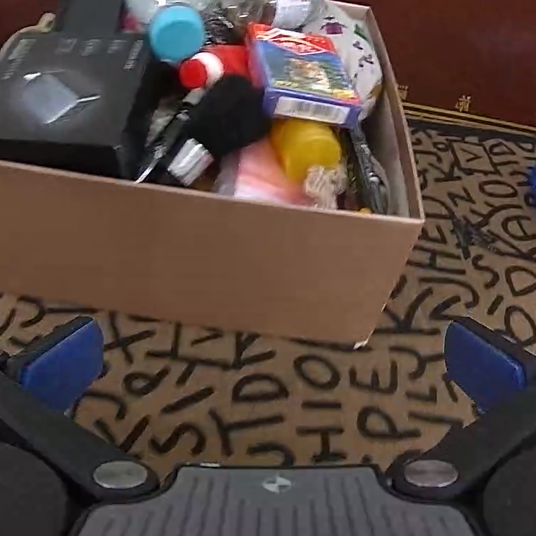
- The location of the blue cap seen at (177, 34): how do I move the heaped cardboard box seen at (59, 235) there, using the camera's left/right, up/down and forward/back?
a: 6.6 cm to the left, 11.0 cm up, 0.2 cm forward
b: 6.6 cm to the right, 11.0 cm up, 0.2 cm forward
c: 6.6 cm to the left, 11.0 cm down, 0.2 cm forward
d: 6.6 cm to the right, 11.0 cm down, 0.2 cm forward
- b
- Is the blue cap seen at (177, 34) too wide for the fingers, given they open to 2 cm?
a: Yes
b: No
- a
